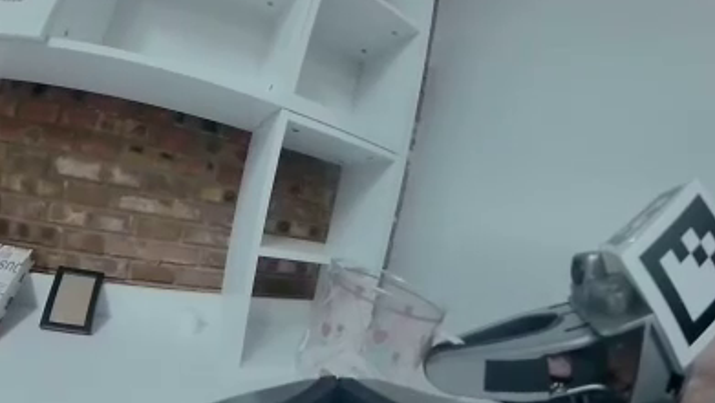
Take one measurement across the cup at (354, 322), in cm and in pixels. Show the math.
True size ≈ 8.0 cm
Opposite edges: (309, 316), (436, 333)
Size in the image = sqrt((436 - 309)^2 + (333 - 316)^2) = 128 px
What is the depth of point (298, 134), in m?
0.543
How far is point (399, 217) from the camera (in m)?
1.055
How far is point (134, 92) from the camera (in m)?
0.457
